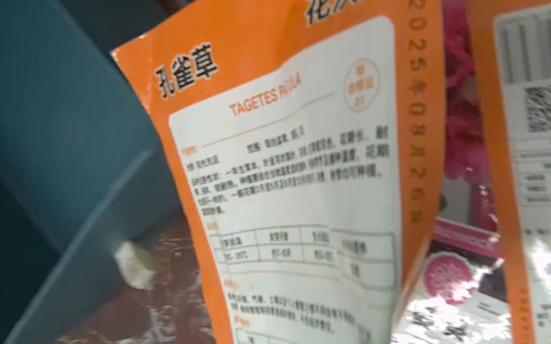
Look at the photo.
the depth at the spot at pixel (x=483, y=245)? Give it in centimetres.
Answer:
Close to 18.1 centimetres.
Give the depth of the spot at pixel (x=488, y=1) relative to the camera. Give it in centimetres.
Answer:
Roughly 15.3 centimetres.
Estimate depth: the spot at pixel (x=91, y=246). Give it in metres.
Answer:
0.228 metres from the camera.
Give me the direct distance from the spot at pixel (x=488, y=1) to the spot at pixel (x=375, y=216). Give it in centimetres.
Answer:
Straight line: 11.2 centimetres.
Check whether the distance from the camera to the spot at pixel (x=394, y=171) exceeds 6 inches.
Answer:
no
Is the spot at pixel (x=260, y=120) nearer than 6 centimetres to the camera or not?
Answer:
no
